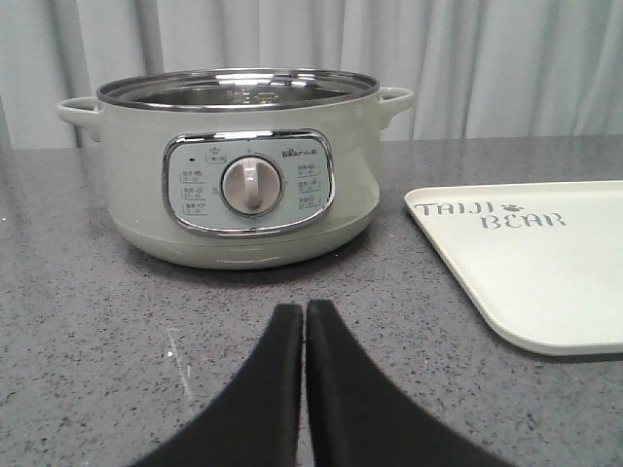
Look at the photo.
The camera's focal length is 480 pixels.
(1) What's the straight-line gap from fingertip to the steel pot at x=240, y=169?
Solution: 21.0 centimeters.
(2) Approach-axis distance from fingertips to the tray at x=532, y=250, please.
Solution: 25.9 centimeters.
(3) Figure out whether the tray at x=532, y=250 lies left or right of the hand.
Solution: Right.
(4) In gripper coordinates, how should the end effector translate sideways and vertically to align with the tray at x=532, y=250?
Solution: Right 19.8 centimeters / down 10.7 centimeters.
